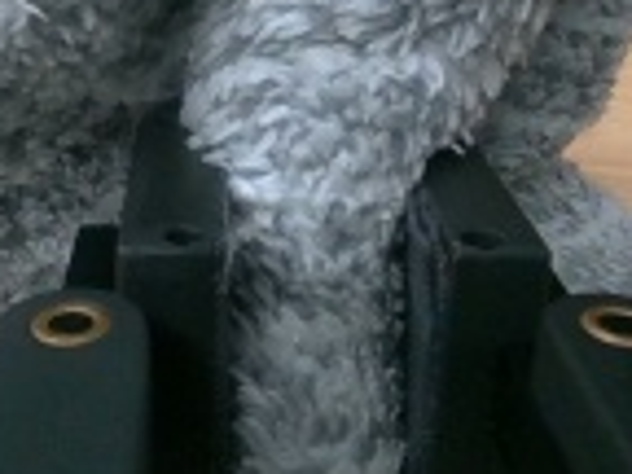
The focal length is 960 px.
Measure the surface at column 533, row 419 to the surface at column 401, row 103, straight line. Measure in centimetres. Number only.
2.9
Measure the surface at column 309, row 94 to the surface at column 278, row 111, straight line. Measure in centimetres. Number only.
0.3
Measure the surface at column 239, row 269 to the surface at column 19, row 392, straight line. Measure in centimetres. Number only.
2.7
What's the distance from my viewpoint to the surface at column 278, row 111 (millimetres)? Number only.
86
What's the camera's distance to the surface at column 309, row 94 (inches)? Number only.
3.4
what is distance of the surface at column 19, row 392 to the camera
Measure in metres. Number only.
0.064
